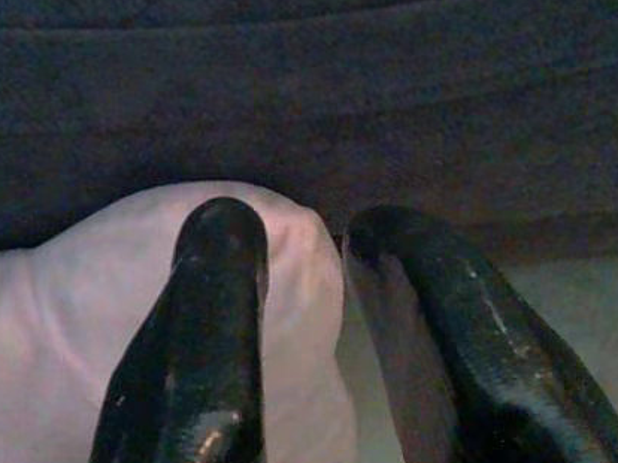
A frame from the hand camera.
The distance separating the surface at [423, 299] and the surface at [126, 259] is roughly 186 millimeters.
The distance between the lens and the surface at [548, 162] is 288 millimeters.
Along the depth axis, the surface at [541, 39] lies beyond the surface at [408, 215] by 144 millimeters.
